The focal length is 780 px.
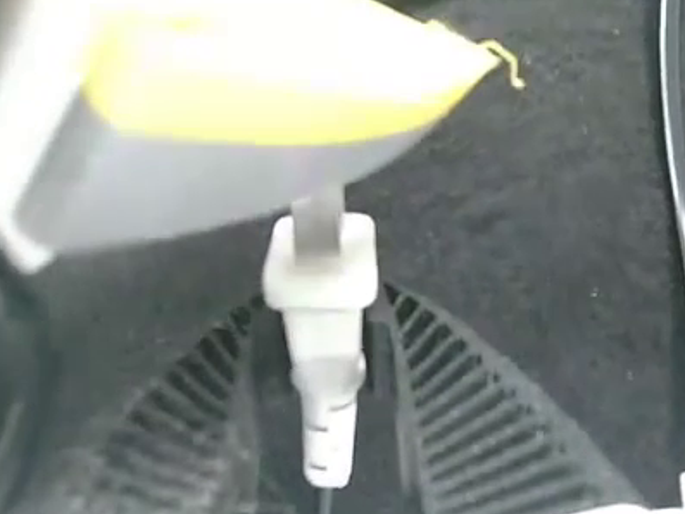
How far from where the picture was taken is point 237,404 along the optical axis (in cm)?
10.0

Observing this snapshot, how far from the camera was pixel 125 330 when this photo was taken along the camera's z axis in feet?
0.555

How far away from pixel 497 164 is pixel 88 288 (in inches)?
3.72

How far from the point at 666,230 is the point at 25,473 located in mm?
148

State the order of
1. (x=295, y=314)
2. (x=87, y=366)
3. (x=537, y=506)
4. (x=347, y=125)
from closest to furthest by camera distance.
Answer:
(x=347, y=125), (x=537, y=506), (x=295, y=314), (x=87, y=366)

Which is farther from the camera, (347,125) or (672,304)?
(672,304)

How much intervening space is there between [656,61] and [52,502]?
0.165m

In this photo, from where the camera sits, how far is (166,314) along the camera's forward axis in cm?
17.0

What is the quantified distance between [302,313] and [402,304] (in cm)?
1.6

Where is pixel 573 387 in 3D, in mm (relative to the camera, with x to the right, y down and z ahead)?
(51, 29, 173)

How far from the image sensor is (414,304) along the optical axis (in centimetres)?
12.0

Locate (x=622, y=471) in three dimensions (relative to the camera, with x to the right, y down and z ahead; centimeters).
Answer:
(6.0, 4.6, 17.1)

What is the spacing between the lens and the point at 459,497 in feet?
0.281

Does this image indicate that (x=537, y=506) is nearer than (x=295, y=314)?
Yes

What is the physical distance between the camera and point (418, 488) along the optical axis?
3.47 inches

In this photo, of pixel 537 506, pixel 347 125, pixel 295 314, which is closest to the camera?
pixel 347 125

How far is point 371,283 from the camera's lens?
0.115m

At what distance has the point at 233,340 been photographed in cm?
11.1

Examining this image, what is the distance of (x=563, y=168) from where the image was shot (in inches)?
7.13

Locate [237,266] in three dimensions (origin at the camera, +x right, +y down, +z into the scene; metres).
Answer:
(-0.023, 0.002, 0.173)

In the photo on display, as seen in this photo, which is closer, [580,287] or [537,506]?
[537,506]

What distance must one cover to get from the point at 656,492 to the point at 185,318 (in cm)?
10.8

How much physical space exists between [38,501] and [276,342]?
0.041 metres
